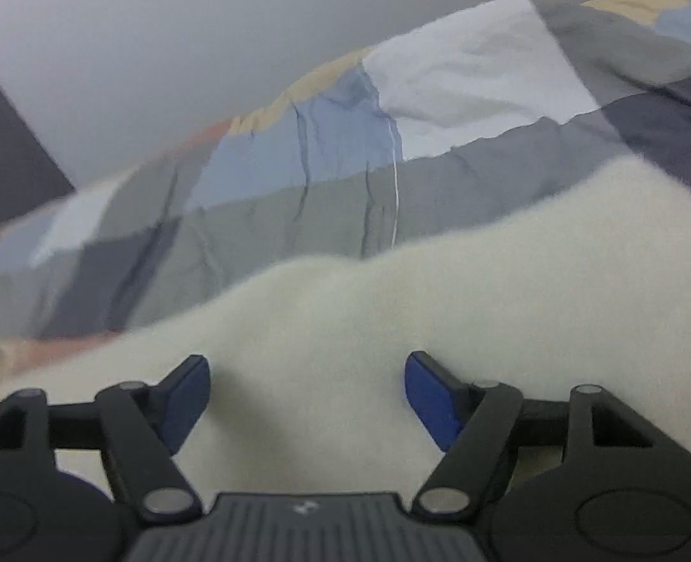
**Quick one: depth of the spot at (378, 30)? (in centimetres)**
96.5 cm

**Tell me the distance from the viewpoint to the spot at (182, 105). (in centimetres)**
112.0 cm

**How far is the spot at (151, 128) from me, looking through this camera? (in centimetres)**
117.0 cm

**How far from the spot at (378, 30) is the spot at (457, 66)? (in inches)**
26.1 in

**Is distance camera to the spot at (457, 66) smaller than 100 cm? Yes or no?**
yes

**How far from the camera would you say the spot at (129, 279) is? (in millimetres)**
508 mm

